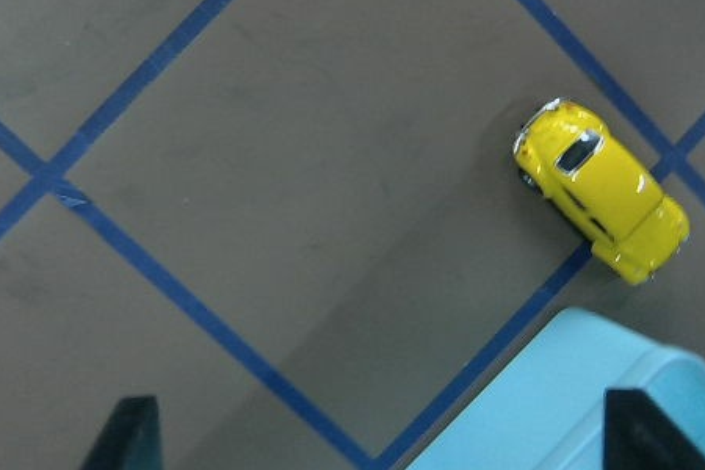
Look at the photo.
### From this photo, how wide is the yellow beetle car (cm)? Just the number.
4.5

### How far does the yellow beetle car extend at its longest (cm)? Just the number.
10.2

### What's the camera's distance to the blue tape grid seen at (46, 180) (cm)? Just the number.
36.4

